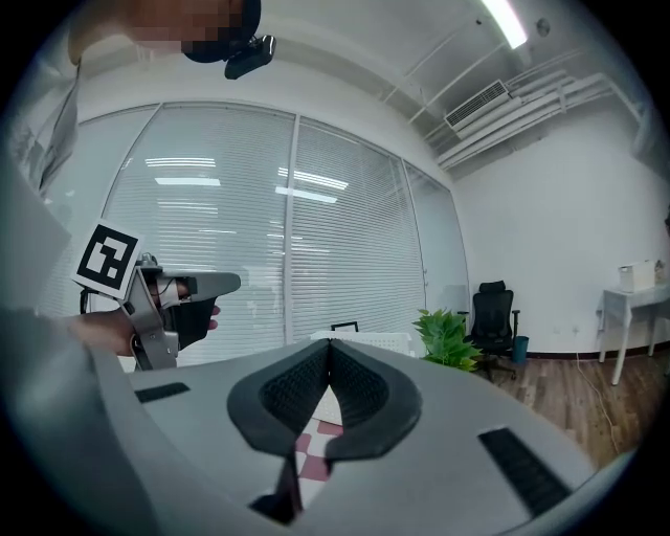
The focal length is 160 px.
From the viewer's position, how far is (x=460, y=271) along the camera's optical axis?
1601 millimetres

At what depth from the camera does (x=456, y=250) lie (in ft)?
5.373

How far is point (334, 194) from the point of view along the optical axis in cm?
97.6

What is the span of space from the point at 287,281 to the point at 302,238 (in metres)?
0.243

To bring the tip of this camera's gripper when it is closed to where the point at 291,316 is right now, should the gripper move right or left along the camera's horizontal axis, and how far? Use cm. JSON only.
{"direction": "left", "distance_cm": 19.6}

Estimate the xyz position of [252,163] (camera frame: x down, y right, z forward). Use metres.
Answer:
(-0.589, -0.472, 0.775)

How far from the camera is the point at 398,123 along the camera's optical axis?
5.352 ft

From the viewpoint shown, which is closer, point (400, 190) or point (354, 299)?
point (354, 299)

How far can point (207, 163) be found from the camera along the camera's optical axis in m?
0.660

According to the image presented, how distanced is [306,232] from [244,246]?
0.327 metres

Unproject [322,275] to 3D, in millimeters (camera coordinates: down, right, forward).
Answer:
(62, -58, 848)

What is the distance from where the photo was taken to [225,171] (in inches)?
27.69

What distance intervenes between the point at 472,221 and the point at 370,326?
216.5 cm

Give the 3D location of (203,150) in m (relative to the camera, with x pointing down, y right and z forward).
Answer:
(-0.675, -0.768, 0.651)

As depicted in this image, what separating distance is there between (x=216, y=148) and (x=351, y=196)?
36.31 inches

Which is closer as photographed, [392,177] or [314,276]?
[314,276]

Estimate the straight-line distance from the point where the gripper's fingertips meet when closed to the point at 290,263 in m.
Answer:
0.701

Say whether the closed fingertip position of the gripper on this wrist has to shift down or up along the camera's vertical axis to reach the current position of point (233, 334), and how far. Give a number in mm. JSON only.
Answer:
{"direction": "down", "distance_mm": 272}

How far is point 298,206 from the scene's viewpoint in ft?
2.791

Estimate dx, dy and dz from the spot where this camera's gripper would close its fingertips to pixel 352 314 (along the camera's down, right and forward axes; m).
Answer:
(0.237, 0.114, 0.776)

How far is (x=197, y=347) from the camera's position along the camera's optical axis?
540 mm

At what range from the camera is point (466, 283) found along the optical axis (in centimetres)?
166.1

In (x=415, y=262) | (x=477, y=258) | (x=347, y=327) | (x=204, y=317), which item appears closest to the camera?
(x=204, y=317)

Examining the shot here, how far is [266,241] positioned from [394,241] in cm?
88.0

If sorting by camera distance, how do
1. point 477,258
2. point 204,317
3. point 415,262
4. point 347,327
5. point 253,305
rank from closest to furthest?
1. point 204,317
2. point 253,305
3. point 347,327
4. point 415,262
5. point 477,258

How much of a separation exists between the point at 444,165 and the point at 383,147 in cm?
128.3

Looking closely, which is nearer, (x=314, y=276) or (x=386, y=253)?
(x=314, y=276)
